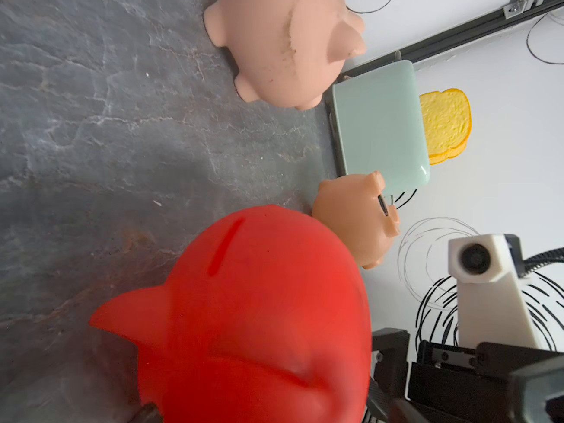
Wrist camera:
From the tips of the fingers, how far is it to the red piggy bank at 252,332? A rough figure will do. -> 22 mm
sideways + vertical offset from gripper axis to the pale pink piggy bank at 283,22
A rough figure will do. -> right by 7 mm and up by 123 mm
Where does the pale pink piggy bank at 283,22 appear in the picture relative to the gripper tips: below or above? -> above
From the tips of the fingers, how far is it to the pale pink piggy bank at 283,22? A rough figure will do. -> 226 mm
